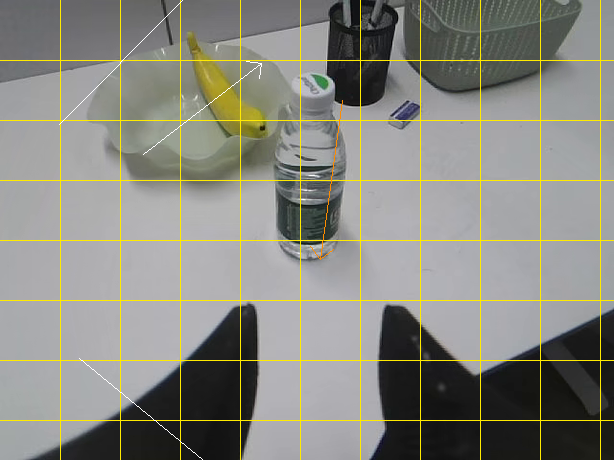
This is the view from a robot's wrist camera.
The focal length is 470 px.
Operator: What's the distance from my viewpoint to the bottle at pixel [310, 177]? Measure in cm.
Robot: 36 cm
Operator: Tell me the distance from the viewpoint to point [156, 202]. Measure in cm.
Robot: 48 cm
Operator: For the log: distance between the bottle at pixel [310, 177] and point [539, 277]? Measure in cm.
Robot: 23 cm
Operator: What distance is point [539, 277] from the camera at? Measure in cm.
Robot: 43 cm
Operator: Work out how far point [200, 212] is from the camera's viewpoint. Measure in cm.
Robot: 47 cm
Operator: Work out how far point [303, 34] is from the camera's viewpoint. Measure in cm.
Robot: 72 cm
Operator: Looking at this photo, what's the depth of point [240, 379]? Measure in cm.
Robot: 10 cm
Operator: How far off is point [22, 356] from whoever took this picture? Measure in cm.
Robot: 37 cm
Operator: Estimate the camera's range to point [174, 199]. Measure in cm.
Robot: 48 cm
